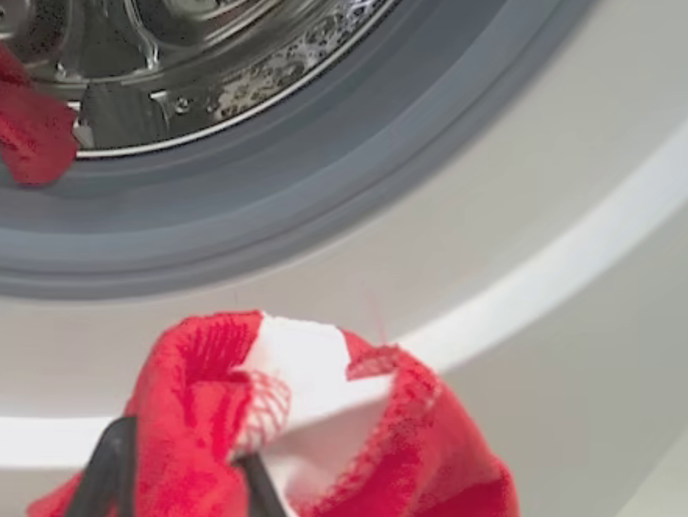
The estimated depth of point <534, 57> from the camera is 249 millimeters.
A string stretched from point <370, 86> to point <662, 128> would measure 98 millimeters.
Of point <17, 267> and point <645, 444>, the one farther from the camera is point <645, 444>.
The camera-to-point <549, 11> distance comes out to 240 millimeters.
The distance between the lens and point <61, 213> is 256 millimeters.
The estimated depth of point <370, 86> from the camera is 266 millimeters.
